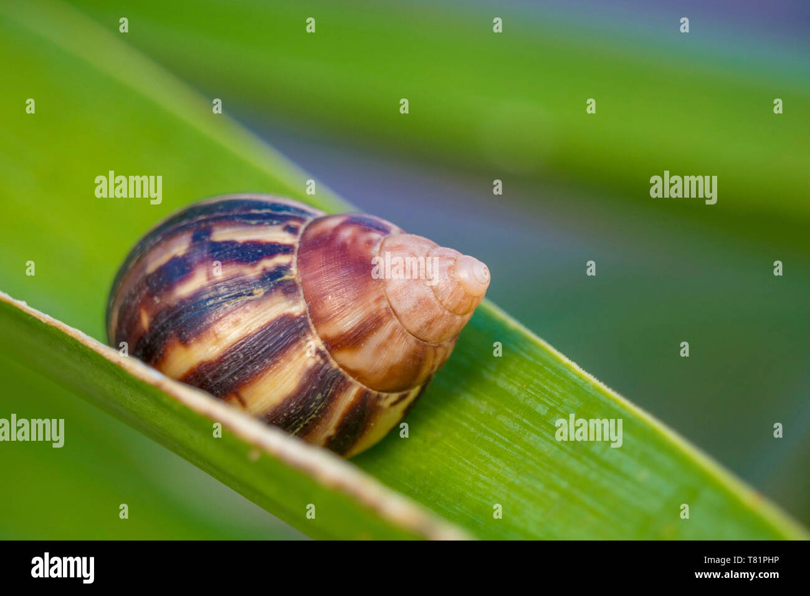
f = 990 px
[request] Quick sanity check: the snail shell near 295,312 more than 30 centimetres out from the camera? Yes or no?
[reply] no
[request] How far does point 633,466 lie from the point of view of this shot in cm?
[reply] ~11.3 centimetres
[request] How far do you reckon the snail shell near 295,312 is from point 241,308 in cm?
[reply] ~0.7 centimetres
[request] For the log: distance between point 633,466 and point 405,284 in cm?
[reply] ~3.6 centimetres
[request] depth from camera for point 48,275
[cm]
[reply] ~14.8 centimetres
[request] Looking at this photo, what's the depth of point 405,284 in cm?
[reply] ~12.5 centimetres
[request] Compute the depth of point 241,308 in camera coordinates. [cm]
[reply] ~12.3 centimetres
